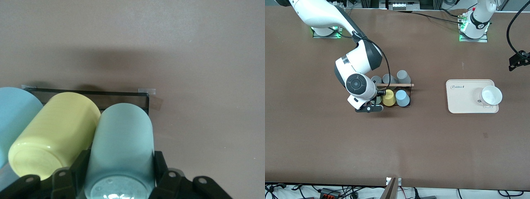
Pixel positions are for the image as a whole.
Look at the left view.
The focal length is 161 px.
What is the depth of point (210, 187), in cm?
9.8
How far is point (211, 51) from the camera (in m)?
0.252
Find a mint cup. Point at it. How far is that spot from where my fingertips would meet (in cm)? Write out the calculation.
Where the fingertips would meet: at (122, 158), depth ≈ 16.4 cm
Mint cup: at (122, 154), depth ≈ 12.7 cm
Forward = object depth - fingertip depth = 12.7 - 16.4 = -3.7 cm
Right of the fingertips ≈ 0.2 cm
Down from the fingertips ≈ -1.7 cm
Distance = sqrt(forward^2 + right^2 + down^2) = sqrt((-3.7)^2 + 0.2^2 + (-1.7)^2) = 4.1 cm
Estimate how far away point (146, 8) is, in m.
0.233
